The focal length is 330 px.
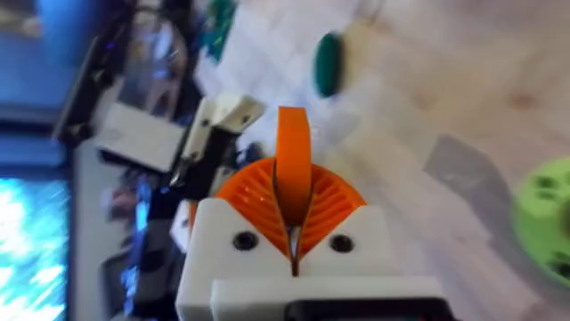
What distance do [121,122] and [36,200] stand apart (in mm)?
2761

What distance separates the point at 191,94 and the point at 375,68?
1144 mm

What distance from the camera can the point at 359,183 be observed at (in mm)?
401

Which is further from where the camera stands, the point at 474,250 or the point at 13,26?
the point at 13,26

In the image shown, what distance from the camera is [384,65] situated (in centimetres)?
38.4

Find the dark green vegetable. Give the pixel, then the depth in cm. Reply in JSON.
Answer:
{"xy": [329, 62], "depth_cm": 43.4}

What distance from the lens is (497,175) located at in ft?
0.89

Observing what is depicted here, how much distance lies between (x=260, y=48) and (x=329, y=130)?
288 mm

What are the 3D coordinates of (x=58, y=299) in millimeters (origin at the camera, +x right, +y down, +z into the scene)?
(-1539, 956, 2171)

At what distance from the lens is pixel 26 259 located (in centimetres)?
223.8

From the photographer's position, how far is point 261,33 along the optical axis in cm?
65.2

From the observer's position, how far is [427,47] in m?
0.34

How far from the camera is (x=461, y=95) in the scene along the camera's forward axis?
30.4 centimetres

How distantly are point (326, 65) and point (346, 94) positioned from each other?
4.7cm

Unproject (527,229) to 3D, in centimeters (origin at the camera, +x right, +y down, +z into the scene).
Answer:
(17.1, 5.3, 23.3)

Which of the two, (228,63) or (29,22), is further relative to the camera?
(29,22)

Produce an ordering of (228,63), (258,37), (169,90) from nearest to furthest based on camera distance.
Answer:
(258,37)
(228,63)
(169,90)

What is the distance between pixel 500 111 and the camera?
10.80 inches
